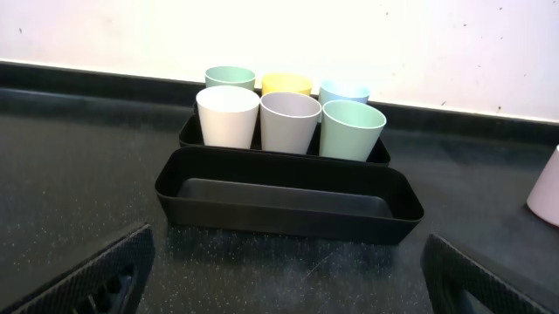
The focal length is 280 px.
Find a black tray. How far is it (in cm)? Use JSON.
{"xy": [245, 190], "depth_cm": 33.1}
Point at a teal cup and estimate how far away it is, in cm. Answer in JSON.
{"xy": [342, 138], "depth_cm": 32.3}
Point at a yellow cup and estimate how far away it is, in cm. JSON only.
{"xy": [278, 82], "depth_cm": 41.8}
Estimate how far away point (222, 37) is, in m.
0.441
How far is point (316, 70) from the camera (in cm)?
46.2
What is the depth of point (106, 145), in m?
0.382
